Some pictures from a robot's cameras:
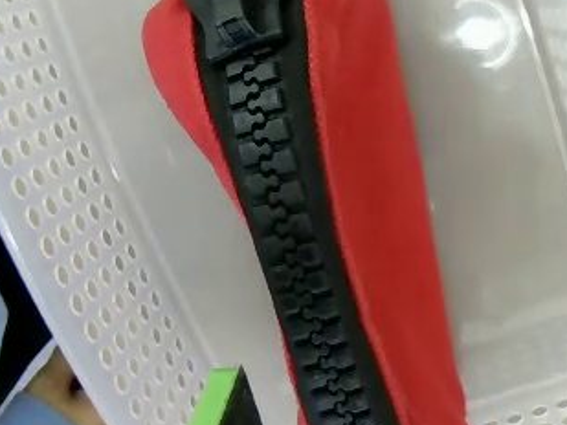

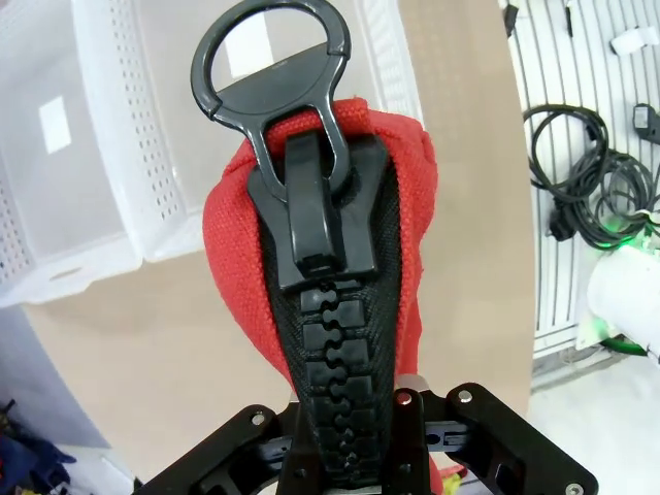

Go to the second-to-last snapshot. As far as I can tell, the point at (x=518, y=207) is 264 millimetres from the camera.
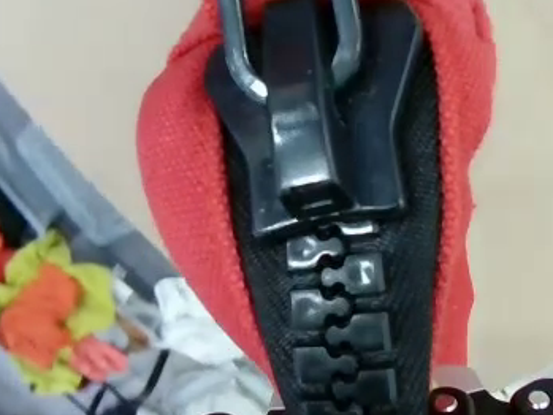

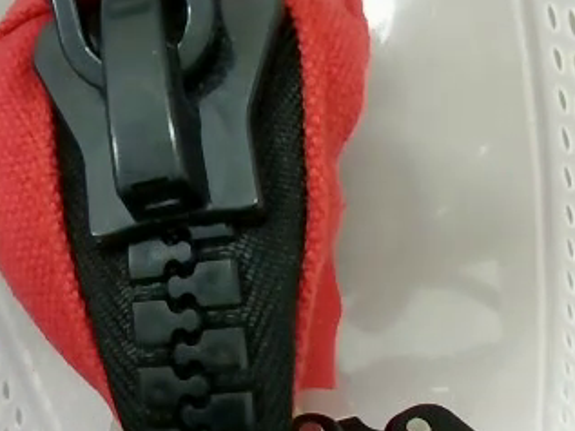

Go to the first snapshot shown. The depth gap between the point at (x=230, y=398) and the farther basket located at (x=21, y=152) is 103 millimetres.
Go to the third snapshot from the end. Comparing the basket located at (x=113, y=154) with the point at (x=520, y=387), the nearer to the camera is the basket located at (x=113, y=154).
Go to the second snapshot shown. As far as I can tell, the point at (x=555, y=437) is 1280 millimetres from the camera.
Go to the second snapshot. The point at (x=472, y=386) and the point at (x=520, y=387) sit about 374 millimetres from each other.
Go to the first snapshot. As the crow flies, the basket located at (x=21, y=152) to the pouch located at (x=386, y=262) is 138 millimetres.
